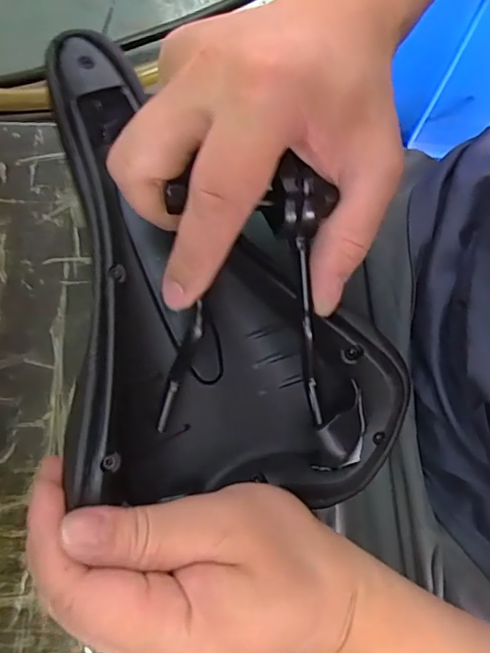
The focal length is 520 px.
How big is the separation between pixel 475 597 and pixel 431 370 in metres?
0.164

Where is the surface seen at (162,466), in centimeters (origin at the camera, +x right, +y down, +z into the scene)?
(-3.9, 6.5, 24.3)

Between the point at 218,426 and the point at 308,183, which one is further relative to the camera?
the point at 218,426

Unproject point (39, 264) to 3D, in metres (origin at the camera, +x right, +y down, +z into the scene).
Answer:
(-0.112, -0.034, 0.282)

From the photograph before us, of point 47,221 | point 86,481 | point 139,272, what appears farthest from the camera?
point 47,221

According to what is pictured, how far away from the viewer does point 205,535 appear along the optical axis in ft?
0.650

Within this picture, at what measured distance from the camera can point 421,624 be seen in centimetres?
21.4

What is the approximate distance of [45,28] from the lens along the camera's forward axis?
35.8cm

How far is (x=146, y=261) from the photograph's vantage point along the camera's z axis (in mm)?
251

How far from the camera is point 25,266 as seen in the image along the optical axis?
0.282 meters

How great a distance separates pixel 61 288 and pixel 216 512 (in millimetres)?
148

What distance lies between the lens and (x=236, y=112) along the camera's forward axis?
7.00 inches

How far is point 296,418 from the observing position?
25.9cm

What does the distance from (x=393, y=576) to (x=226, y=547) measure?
0.085 meters

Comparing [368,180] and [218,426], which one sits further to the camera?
[218,426]

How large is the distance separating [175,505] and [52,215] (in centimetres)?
17.4

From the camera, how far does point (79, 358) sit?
27.5 centimetres

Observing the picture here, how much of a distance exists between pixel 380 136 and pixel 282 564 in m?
0.172

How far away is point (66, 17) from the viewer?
35.9cm

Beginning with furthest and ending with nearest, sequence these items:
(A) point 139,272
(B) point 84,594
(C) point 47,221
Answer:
(C) point 47,221 → (A) point 139,272 → (B) point 84,594

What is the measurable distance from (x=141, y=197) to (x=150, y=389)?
0.088 meters

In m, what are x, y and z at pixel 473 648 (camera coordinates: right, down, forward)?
(0.094, 0.132, 0.215)

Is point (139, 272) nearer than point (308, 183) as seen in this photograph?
No
